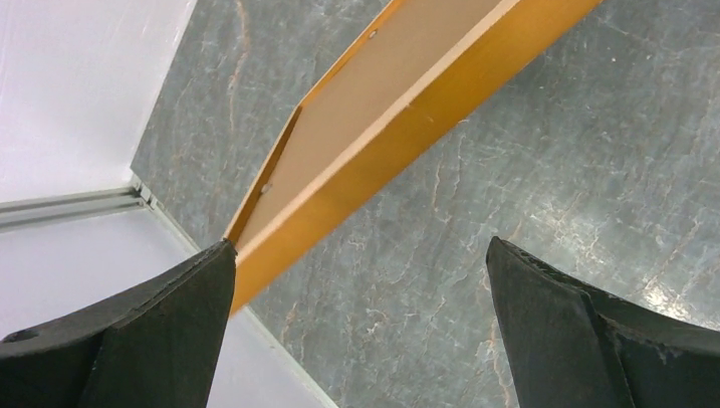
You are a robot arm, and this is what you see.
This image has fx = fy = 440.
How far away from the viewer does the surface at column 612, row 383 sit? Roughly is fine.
7 cm
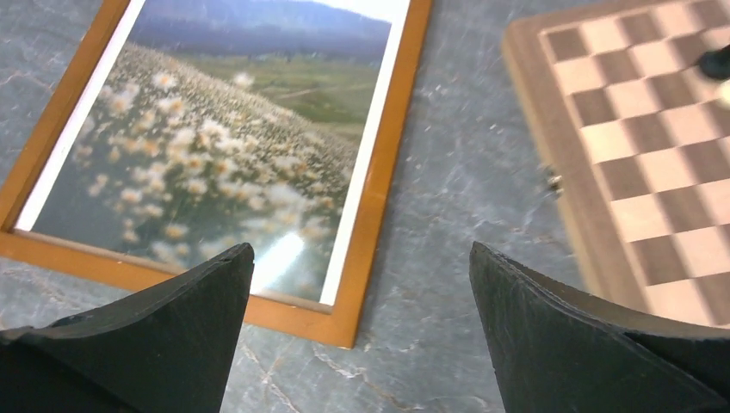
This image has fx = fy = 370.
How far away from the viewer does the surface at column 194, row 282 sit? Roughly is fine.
10 cm
